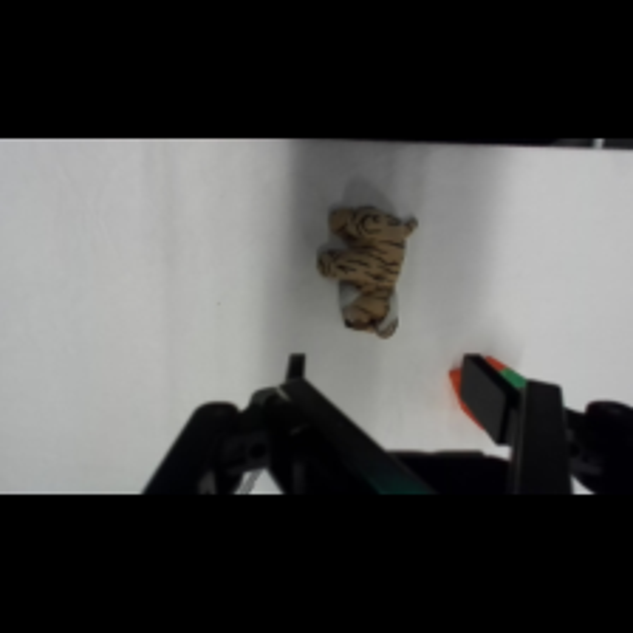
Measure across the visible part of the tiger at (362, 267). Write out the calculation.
Real size ≈ 12.2 cm
Opposite edges: (351, 325), (374, 209)
Size in the image = √((374 − 351)² + (325 − 209)²) = 118 px
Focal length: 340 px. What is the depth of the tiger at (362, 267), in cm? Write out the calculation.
Distance from the camera = focal length × real size ÷ size in the image = 340 × 12.2 ÷ 118 = 35.2 cm
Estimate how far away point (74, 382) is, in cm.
41.2
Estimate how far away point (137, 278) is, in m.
0.390
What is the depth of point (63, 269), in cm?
38.6
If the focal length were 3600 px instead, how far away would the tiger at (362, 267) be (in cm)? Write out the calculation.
Distance from the camera = focal length × real size ÷ size in the image = 3600 × 12.2 ÷ 118 = 372.2 cm
